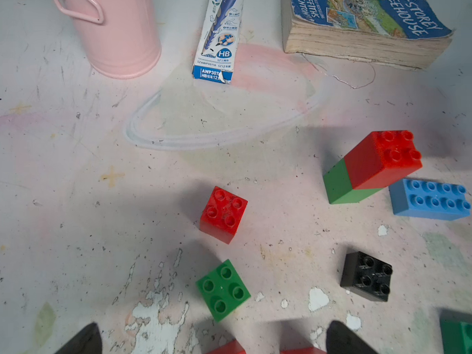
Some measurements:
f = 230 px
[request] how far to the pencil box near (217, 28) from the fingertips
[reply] 0.326 m
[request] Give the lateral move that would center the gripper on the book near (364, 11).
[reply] Right: 0.200 m
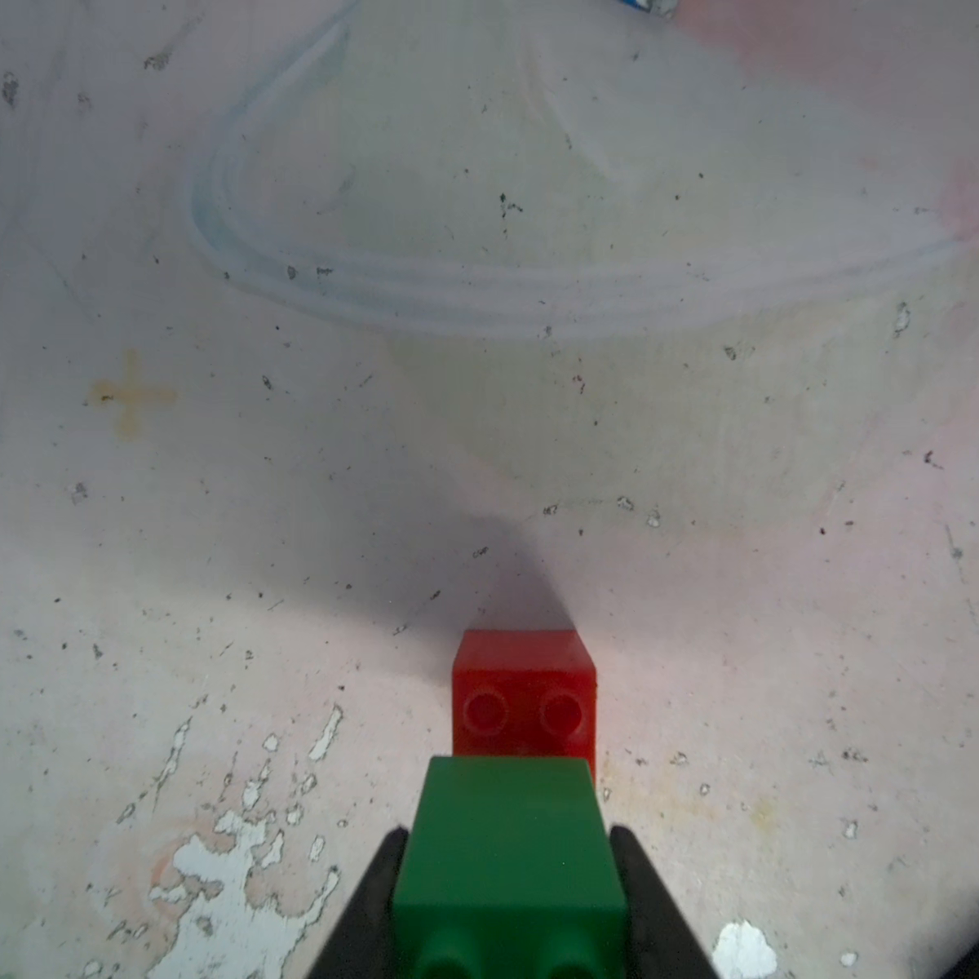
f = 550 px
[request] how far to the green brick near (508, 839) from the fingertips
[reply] 0.017 m
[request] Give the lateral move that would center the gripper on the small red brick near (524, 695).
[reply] Right: 0.003 m
